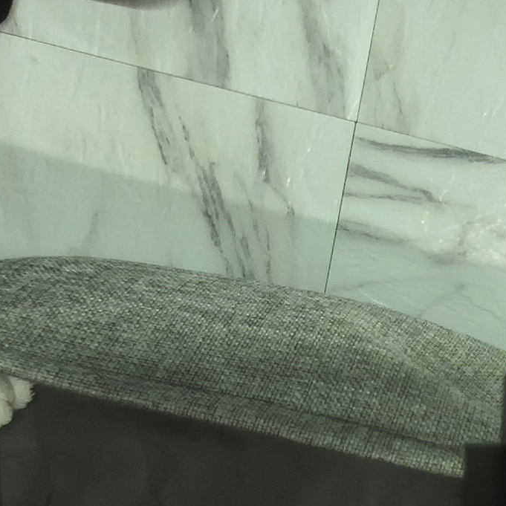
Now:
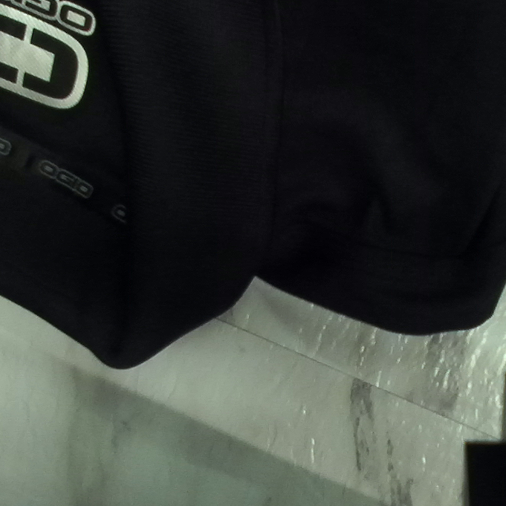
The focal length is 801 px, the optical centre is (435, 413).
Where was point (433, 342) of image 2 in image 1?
[194, 10]
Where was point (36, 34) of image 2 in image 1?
out of view
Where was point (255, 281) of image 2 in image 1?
out of view
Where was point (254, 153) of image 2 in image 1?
out of view
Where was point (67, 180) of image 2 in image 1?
out of view
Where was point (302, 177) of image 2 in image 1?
out of view
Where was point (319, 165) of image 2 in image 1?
out of view
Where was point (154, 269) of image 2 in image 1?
out of view
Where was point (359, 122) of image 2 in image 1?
out of view
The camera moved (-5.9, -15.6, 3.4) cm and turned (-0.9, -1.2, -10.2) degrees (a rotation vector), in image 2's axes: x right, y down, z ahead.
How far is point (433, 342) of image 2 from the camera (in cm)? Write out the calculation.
In image 1: (194, 10)
Lens distortion: small
Corrected for the turn = (194, 10) rotated by (0.9, 1.2, 10.2) degrees = (286, -39)
Shift in y = -39 − 342 = -381 px
Pixels from centre = -39 − 413 = -452 px
Depth = (focal length × move down − pixels from centre × move ahead) / shift = (801 × (-15.6) − (-452) × 3.4) / (-381) = (-12495.6 − (-1536.8)) / (-381) = -10958.8 / (-381) = 28.8 cm
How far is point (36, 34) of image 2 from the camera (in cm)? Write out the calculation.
In image 1: out of view, so can't triangulate
Depth ≈ 24.8 cm
